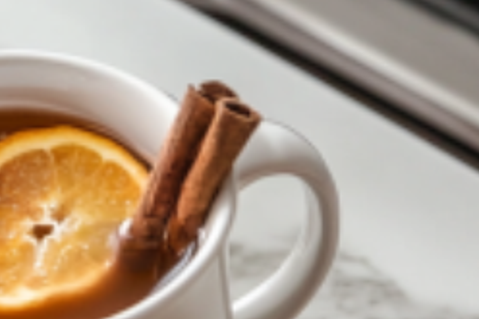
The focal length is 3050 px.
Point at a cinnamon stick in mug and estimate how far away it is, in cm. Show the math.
Pixel: (211, 167)
Edges: (172, 250), (242, 101)
Size in pixels = sqrt((242 - 172)^2 + (250 - 101)^2) = 165 px
Physical size ≈ 3.2 cm
Depth = focal length * physical size / size in pixels = 3050 * 3.2 / 165 = 59.2 cm
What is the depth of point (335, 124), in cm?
72.3
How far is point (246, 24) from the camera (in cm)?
76.1
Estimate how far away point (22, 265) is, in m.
0.617
